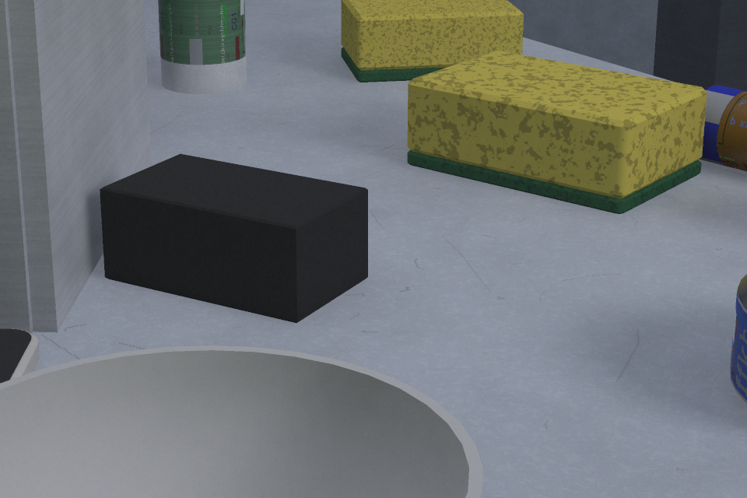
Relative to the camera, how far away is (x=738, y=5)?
2.073m

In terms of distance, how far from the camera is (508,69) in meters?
0.696

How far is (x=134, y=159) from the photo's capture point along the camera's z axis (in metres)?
0.646

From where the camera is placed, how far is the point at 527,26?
385.0cm

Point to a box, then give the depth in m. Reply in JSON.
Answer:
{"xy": [236, 236], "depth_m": 0.531}

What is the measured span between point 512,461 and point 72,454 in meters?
0.121

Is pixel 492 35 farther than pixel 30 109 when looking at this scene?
Yes

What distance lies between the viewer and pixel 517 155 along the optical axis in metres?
0.655

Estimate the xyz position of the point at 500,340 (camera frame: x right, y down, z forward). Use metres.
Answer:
(0.041, 0.030, 0.518)

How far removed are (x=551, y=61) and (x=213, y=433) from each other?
0.349 meters

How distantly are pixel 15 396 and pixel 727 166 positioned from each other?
0.387 m

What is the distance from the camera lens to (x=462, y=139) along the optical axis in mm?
670

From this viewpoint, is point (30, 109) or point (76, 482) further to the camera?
point (30, 109)

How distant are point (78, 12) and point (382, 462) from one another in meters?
0.226

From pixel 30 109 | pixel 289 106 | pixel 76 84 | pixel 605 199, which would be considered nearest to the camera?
pixel 30 109

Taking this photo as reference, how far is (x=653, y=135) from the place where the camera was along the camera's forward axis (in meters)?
0.638

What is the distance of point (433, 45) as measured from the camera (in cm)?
82.2

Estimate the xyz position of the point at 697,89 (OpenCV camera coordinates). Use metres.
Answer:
(0.135, -0.067, 0.667)
